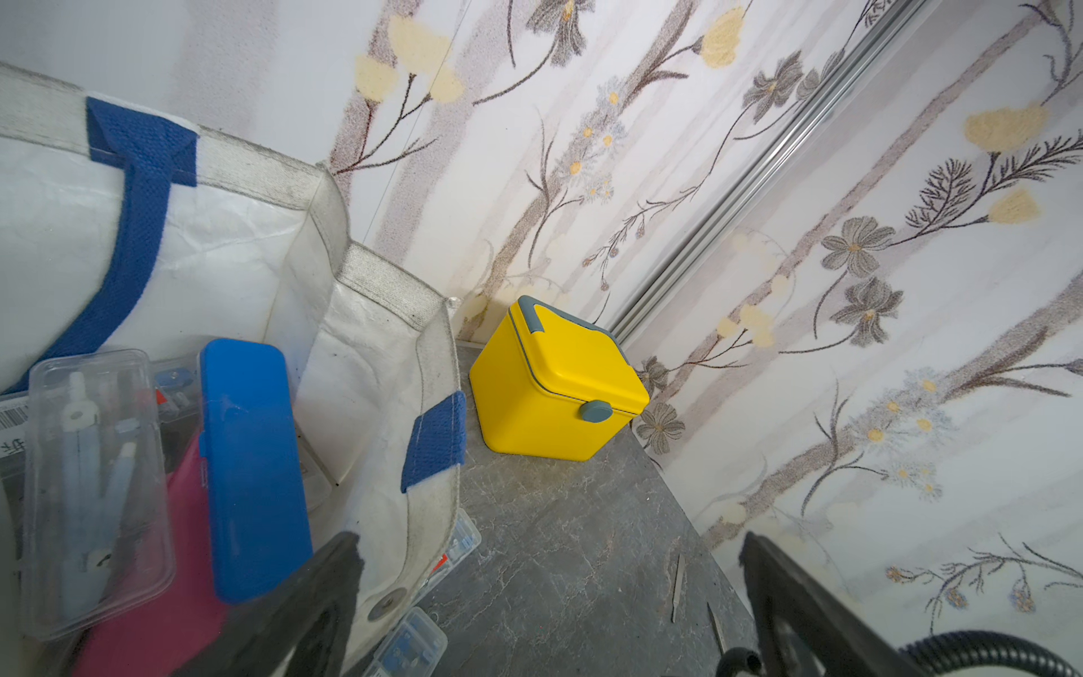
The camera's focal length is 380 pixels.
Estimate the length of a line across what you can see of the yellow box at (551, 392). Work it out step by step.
Physical span ≈ 22.3 cm
Edges: (484, 348), (615, 433)
Span in pixels = √((615 - 484)² + (433 - 348)²) = 156 px
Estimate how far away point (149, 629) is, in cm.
17.6
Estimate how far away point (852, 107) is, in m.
0.678
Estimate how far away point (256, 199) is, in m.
0.229
